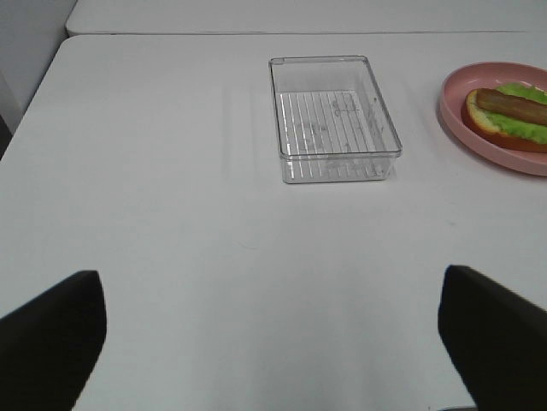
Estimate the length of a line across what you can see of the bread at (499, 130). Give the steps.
Real span ≈ 9.6 cm
Edges: (464, 103), (527, 151)
Apparent span = √((527 - 464)² + (151 - 103)²) = 79 px
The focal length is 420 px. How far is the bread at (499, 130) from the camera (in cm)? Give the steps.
Distance = focal length × real span / apparent span = 420 × 9.6 / 79 = 51.0 cm
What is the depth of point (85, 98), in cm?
57.4
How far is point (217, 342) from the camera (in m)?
0.358
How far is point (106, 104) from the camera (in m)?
0.568
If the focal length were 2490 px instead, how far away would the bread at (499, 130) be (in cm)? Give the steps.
Distance = focal length × real span / apparent span = 2490 × 9.6 / 79 = 302.6 cm
